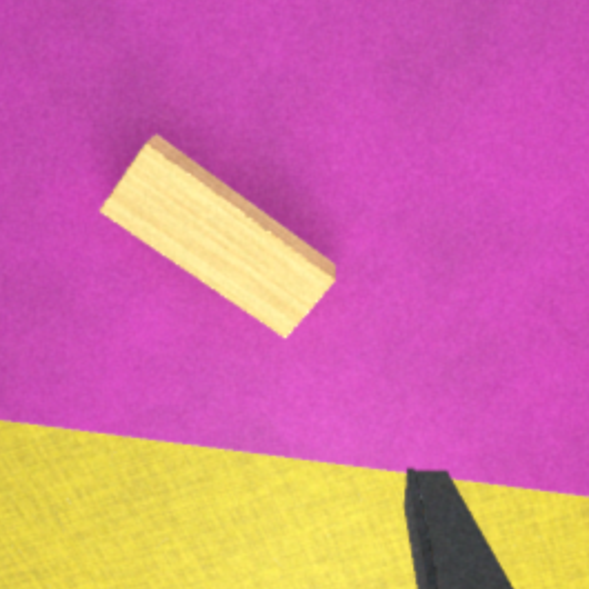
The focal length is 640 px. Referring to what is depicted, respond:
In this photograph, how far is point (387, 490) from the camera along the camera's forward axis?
1.139 ft

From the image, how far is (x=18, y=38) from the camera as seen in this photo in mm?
256

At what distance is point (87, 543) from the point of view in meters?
0.369

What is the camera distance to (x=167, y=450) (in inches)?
13.42

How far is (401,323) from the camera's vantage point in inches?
11.98

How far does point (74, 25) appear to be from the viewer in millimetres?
253

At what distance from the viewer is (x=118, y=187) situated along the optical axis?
0.262 m

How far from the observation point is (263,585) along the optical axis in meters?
0.379

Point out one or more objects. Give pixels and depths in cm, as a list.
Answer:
- block [218, 236]: 26.9 cm
